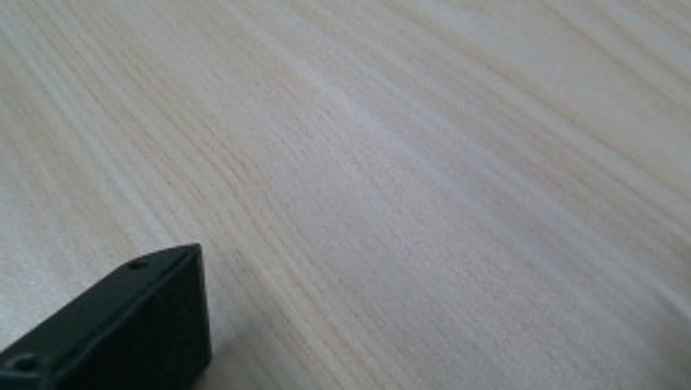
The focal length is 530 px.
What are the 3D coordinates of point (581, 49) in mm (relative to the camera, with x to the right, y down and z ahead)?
(60, -37, 130)

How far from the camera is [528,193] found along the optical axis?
0.361 feet

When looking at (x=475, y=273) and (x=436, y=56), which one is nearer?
(x=475, y=273)

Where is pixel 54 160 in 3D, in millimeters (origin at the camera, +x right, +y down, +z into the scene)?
(-66, -8, 128)

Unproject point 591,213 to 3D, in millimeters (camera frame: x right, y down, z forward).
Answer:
(52, 4, 106)

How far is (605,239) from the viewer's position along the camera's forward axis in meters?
0.103

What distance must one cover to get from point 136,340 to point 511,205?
0.249ft

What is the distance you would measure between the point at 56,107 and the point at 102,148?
19 millimetres

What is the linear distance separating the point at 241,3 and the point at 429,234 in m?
0.086

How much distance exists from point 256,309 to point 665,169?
9.3 centimetres

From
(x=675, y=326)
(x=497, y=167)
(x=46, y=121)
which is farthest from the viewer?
(x=46, y=121)

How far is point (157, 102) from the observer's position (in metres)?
0.134

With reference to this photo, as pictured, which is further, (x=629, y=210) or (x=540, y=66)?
(x=540, y=66)

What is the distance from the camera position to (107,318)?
6.4 cm

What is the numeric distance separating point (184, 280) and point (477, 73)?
0.285ft

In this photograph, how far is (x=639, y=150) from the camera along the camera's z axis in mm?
113

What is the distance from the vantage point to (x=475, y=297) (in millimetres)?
100

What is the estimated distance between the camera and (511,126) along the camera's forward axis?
0.120m

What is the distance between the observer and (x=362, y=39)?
0.453ft

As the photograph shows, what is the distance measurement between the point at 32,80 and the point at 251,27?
5.6 centimetres

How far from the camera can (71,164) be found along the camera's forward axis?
0.127 m

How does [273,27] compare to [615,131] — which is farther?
[273,27]

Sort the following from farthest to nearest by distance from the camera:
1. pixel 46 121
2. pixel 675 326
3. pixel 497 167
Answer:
pixel 46 121 → pixel 497 167 → pixel 675 326
